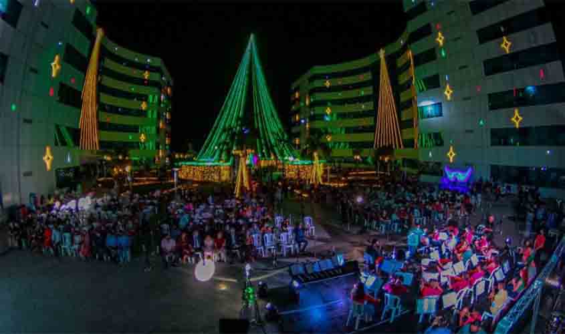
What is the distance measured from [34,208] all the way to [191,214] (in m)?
10.0

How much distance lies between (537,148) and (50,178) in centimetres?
3894

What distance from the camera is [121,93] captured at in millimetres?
68625

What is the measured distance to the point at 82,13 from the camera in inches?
1147

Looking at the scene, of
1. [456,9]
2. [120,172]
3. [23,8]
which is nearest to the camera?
[23,8]

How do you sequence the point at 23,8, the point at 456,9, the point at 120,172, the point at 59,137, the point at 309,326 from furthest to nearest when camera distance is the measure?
the point at 120,172
the point at 456,9
the point at 59,137
the point at 23,8
the point at 309,326

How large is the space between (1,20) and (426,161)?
40907 millimetres

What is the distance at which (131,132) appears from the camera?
233 feet

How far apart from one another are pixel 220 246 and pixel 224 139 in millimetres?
30800

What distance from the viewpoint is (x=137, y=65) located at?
240 ft

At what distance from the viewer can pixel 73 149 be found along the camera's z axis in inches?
1235

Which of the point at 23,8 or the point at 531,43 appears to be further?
the point at 531,43

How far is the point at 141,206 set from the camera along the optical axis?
904 inches

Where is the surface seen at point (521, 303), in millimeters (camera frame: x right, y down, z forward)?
(5709, 3270, 8633)

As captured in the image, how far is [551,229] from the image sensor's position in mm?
17312

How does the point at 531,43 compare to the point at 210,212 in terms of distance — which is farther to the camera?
the point at 531,43

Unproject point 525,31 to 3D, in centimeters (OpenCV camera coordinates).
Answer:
(2053, -1148, 3045)

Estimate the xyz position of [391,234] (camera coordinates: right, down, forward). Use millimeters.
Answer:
(5713, 3522, 18922)

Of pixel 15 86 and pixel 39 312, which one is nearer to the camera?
pixel 39 312

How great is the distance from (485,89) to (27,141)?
125 ft

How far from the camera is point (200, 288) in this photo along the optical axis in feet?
37.0

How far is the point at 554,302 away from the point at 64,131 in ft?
106

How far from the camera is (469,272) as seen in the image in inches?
428
